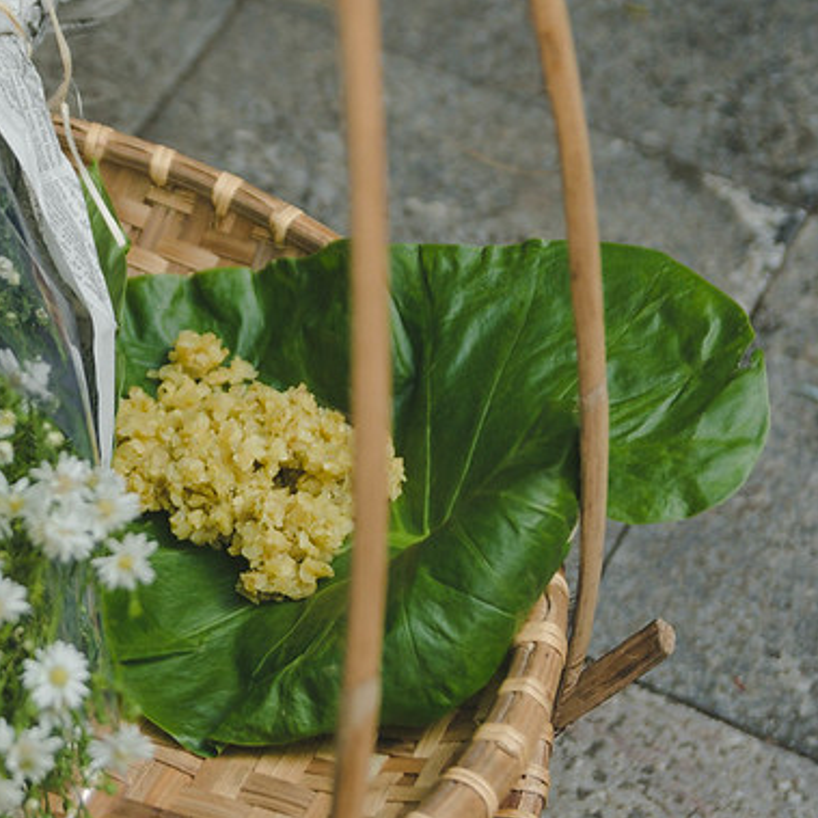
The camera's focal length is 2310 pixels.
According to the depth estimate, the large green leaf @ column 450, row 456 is 0.930 meters from the camera.
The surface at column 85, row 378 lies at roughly 0.892 meters from the camera.
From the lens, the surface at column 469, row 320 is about 0.940 meters away.
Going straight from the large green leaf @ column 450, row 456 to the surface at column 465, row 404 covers 0.022 meters.
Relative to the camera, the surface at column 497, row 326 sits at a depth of 0.933 meters.
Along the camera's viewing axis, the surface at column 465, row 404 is 0.931 meters out.
